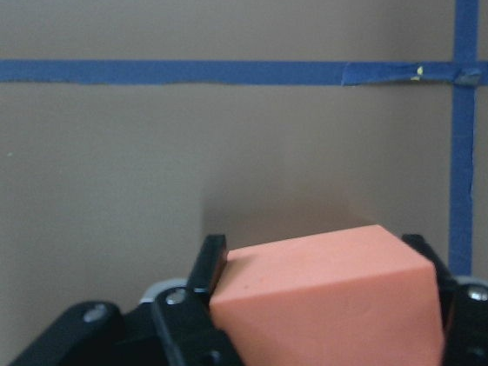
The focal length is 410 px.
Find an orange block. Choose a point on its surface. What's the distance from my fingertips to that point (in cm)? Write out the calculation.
Where the fingertips would meet: at (314, 255), depth: about 15.9 cm
Orange block: at (346, 297), depth: about 11.0 cm
Ahead = object depth - fingertip depth = 11.0 - 15.9 = -4.9 cm
Right of the fingertips: about 0.5 cm
Down from the fingertips: about 0.0 cm
Total distance = sqrt(ahead^2 + right^2 + down^2) = sqrt((-4.9)^2 + 0.5^2 + 0.0^2) = 4.9 cm
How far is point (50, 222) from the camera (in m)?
0.164
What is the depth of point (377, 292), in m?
0.110
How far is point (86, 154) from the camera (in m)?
0.164
